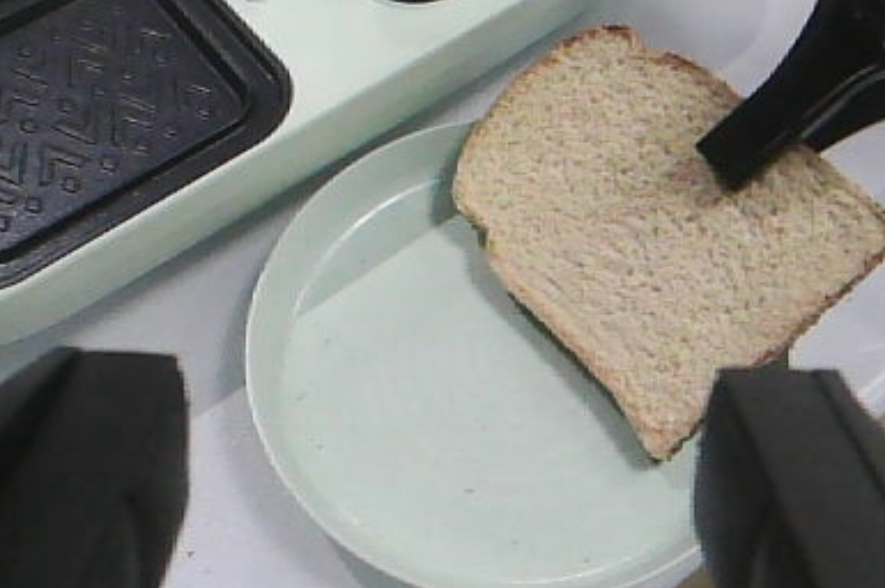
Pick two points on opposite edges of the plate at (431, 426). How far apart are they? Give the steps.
Physical span ≈ 10.3 cm
Edge pixels: (306, 509), (550, 337)
Span in pixels = √((550 - 306)² + (509 - 337)²) = 299 px
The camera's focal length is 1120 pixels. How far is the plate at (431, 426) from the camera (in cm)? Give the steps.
Distance from the camera = focal length · physical span / span in pixels = 1120 · 10.3 / 299 = 38.6 cm
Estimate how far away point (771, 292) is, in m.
0.364
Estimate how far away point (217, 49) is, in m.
0.411
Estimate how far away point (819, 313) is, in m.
0.358
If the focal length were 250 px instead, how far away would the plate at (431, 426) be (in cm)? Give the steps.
Distance from the camera = focal length · physical span / span in pixels = 250 · 10.3 / 299 = 8.6 cm
